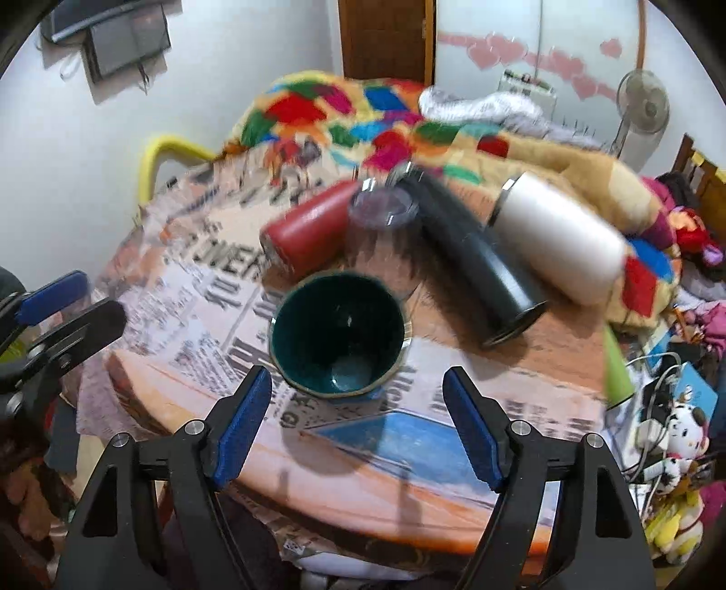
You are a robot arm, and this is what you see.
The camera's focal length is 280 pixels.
Tell me the depth offset from the spot at [536, 464] to the spot at [346, 72].
Answer:
2038 millimeters
Tell me the depth offset from the spot at [437, 482] to the spot at [525, 252].
Answer:
66 millimeters
Tell me the depth offset from the spot at [232, 346] to the spot at [350, 62].
Answer:
1749 millimeters
How far is the spot at [525, 252] away from the spot at [232, 346]?
Answer:
287 millimeters
What depth does the camera see the spot at [542, 184] at?
Answer:
210 millimeters
what is distance between the spot at [350, 62] and the spot at [346, 72]
Answer:
124 millimeters
